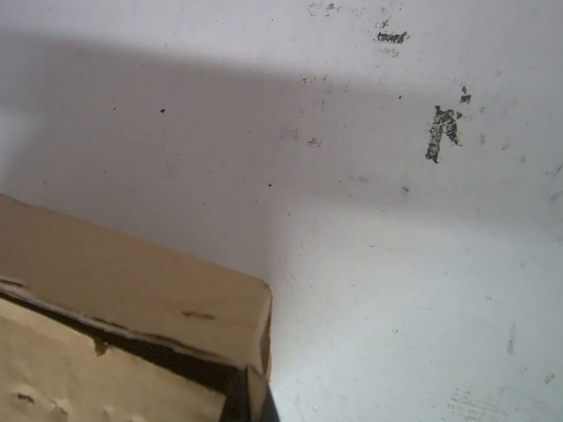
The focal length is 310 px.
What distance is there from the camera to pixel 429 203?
0.269 metres

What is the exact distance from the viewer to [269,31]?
296 mm

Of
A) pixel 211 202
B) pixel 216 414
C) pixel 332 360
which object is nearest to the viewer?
pixel 216 414

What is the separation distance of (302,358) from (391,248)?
11.0cm

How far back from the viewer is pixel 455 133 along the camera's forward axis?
0.913 ft

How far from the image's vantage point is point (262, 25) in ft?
0.975

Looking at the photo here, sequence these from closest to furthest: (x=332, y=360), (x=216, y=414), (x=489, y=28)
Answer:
1. (x=216, y=414)
2. (x=332, y=360)
3. (x=489, y=28)

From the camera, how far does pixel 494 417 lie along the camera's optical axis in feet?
0.804

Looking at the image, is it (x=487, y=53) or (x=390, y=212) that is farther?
(x=487, y=53)

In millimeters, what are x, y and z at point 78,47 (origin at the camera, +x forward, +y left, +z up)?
(298, 209, 158)

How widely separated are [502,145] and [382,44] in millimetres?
130

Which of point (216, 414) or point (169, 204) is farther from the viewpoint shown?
point (169, 204)

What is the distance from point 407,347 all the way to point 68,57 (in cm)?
40.3

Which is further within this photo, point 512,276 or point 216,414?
point 512,276

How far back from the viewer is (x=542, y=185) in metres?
0.271

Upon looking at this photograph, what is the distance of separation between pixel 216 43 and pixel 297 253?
0.202 meters

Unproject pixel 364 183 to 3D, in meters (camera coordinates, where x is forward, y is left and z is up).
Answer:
(0.273, -0.068, 0.022)

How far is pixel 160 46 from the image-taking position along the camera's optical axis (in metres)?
0.296

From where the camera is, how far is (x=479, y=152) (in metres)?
0.276

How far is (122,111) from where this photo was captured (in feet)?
0.939

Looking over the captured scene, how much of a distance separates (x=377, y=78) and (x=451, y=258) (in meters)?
0.156

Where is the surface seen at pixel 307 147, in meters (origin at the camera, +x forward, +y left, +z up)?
(0.278, -0.021, 0.053)

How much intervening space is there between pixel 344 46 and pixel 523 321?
255 mm
